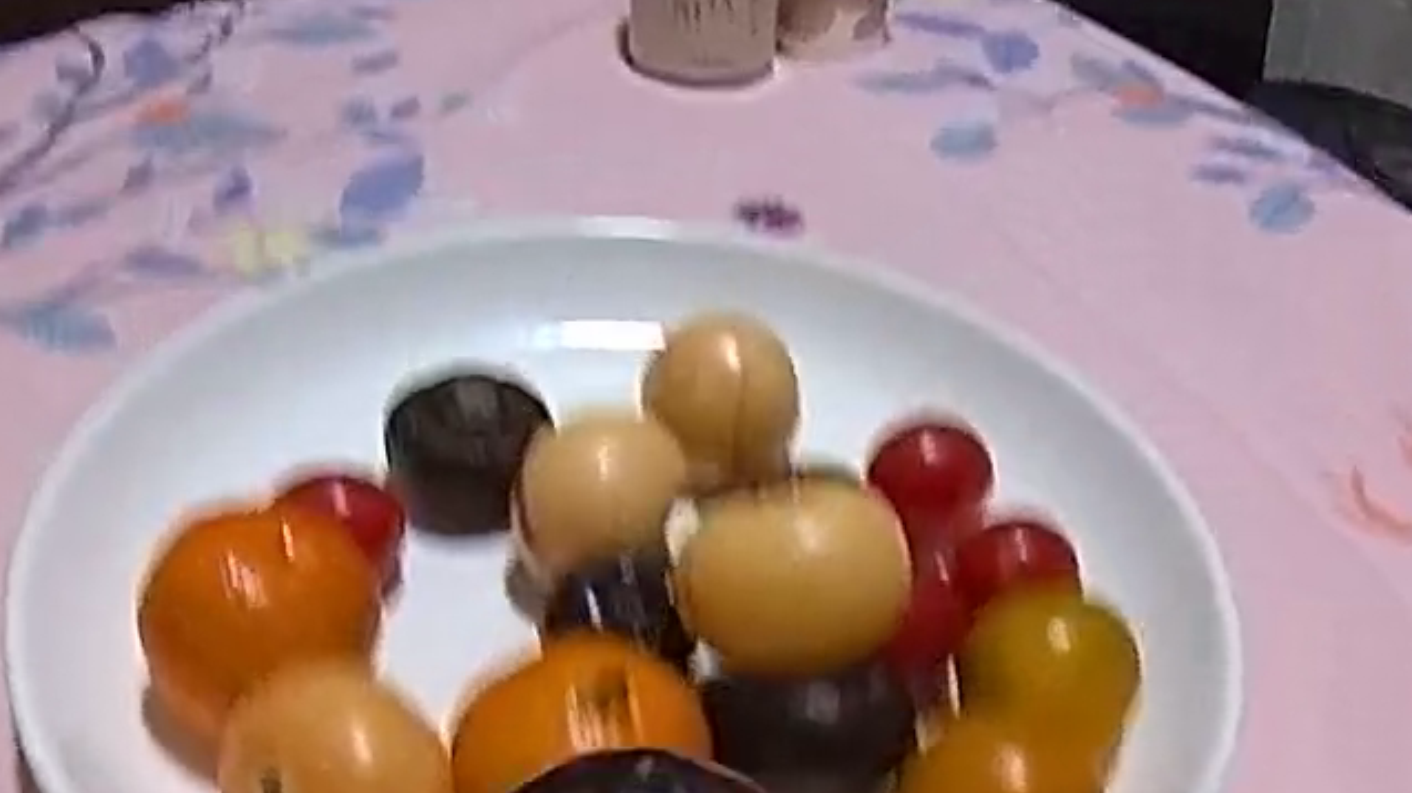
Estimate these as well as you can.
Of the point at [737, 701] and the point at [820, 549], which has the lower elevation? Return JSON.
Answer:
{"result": "point at [737, 701]"}
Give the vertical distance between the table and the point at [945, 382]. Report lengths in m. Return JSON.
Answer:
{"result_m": 0.020}
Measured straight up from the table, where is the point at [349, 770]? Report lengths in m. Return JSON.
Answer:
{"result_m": 0.041}
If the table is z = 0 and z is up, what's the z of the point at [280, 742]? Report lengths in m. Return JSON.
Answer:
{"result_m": 0.041}
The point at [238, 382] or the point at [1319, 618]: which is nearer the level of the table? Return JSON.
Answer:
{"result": "point at [1319, 618]"}
